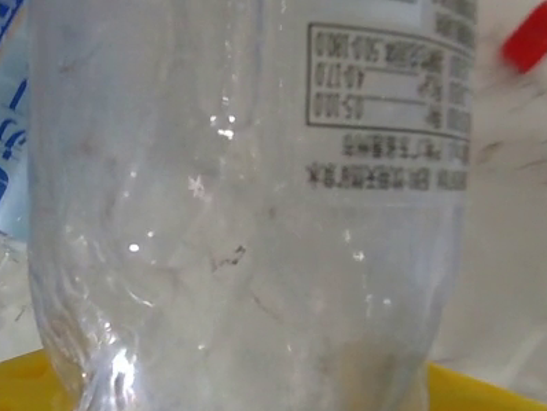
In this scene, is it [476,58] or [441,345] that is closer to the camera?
[441,345]

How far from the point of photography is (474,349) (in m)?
0.235

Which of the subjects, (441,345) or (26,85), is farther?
(441,345)

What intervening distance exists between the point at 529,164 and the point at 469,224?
4.3cm

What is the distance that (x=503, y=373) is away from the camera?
0.235 metres

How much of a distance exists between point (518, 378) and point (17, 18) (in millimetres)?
239

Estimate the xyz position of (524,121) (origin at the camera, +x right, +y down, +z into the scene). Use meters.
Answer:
(0.115, -0.039, 0.263)

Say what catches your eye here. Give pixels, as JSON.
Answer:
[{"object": "clear bottle", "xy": [224, 221]}]

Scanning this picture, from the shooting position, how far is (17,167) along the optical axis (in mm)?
162

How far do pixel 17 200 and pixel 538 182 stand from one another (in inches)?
8.72

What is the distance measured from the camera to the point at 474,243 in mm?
245

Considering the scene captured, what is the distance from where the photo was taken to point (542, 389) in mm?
237

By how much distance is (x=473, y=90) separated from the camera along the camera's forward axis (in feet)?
0.859

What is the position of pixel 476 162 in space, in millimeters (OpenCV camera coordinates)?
(90, -19, 254)

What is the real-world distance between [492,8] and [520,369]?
0.550 feet

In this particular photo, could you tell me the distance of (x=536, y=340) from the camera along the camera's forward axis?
241 millimetres

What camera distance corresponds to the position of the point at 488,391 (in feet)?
0.256

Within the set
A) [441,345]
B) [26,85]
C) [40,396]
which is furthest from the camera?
[441,345]
